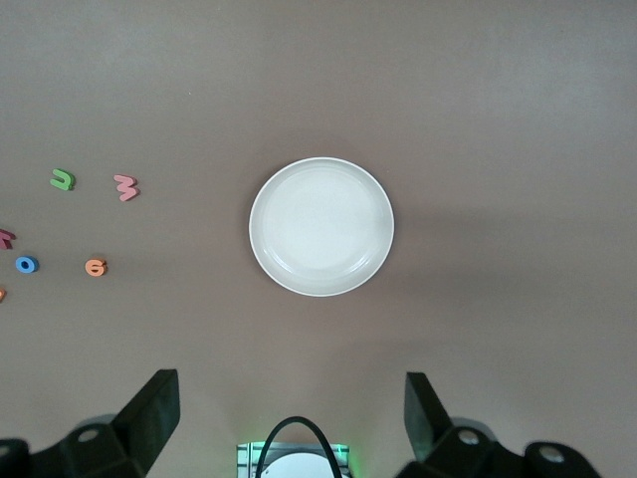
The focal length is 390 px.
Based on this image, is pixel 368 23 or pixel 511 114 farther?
pixel 511 114

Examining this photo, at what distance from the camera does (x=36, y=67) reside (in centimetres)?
47.1

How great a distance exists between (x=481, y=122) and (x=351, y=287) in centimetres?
28.7

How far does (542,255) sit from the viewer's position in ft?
1.894

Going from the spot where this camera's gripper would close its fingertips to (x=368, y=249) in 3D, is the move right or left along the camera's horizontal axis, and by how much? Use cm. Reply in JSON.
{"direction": "right", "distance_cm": 7.9}

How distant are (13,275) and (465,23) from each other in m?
0.708

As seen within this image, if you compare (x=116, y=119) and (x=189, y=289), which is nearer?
(x=116, y=119)

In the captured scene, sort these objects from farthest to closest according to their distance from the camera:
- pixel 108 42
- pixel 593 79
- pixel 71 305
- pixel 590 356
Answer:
pixel 590 356 → pixel 71 305 → pixel 593 79 → pixel 108 42

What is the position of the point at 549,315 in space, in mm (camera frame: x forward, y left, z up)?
(610, -365, -119)

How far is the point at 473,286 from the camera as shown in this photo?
58.8 cm

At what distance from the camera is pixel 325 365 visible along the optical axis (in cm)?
62.2

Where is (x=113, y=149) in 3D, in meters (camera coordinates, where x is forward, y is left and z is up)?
(0.505, 0.274, 0.120)

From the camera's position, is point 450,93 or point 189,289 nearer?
point 450,93

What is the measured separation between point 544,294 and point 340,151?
390 millimetres

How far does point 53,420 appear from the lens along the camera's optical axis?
2.074 feet

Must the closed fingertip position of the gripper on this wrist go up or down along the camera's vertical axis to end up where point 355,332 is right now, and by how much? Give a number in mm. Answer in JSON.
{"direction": "down", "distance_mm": 84}

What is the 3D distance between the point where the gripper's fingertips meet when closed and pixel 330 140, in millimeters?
401

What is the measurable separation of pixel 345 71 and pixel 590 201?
40.0 centimetres

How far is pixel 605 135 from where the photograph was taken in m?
0.528

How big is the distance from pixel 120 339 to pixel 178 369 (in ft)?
0.330

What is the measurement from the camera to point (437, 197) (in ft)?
1.784

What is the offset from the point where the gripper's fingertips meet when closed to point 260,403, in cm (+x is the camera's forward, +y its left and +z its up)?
(47.6, 9.1, -21.3)

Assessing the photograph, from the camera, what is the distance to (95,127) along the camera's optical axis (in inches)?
19.53

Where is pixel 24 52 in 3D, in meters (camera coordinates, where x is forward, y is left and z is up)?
(0.466, 0.362, 0.229)

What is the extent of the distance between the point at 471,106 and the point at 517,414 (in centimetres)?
53.0

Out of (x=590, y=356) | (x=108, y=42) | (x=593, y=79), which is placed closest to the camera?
(x=108, y=42)

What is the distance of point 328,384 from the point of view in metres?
0.634
